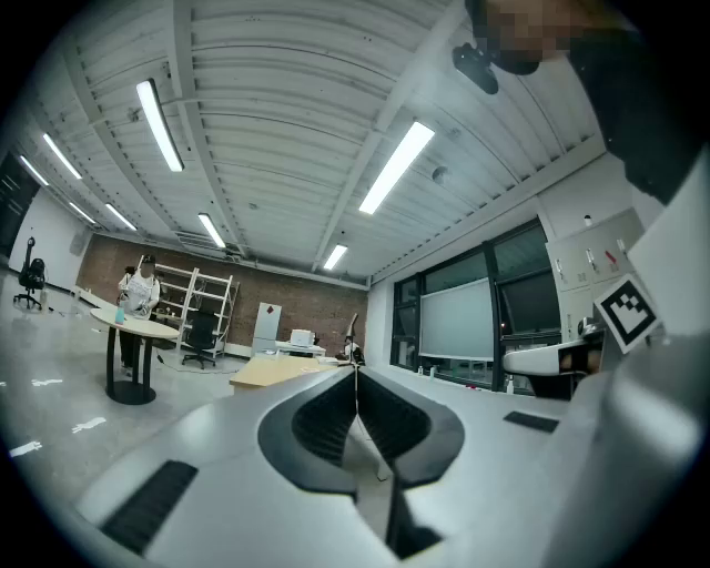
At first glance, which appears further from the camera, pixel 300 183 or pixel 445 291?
pixel 445 291

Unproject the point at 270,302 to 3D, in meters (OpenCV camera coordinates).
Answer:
(-2.353, 0.527, 4.392)

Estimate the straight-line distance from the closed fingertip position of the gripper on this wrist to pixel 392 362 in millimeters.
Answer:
4519

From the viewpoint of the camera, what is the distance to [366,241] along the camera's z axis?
3354 millimetres

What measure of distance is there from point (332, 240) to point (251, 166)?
2021 mm

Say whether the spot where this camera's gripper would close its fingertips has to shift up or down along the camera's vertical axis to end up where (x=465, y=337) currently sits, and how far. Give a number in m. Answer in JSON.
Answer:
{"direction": "down", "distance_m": 0.854}

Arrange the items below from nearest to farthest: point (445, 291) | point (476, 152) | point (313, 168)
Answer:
point (476, 152) < point (313, 168) < point (445, 291)

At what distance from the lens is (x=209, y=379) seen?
1931 mm

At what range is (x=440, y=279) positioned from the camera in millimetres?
3301

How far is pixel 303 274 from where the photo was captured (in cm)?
454.1

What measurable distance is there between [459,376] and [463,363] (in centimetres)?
25.4

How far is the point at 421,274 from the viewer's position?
3.760m

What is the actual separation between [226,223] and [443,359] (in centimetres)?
487.5

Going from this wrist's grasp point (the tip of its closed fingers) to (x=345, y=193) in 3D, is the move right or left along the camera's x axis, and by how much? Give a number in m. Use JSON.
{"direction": "left", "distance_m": 0.115}

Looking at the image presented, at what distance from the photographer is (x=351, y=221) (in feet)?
9.100

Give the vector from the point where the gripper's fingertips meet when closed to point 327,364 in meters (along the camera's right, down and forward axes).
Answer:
(-0.252, 0.703, 1.350)

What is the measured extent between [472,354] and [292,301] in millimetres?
4414

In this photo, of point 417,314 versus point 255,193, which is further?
point 417,314

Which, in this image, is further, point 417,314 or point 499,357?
point 417,314

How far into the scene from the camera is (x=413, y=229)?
2777 millimetres

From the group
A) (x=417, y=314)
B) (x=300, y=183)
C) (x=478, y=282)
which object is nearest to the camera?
(x=300, y=183)

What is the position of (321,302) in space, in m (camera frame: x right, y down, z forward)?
(-0.983, 0.562, 4.925)

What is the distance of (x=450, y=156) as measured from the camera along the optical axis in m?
1.406

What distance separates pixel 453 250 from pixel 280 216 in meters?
3.191

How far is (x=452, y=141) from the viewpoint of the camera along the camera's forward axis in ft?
4.050

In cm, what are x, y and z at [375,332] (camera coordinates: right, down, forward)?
(60.5, 137.1, 456.6)

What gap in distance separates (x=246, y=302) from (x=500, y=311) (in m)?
5.560
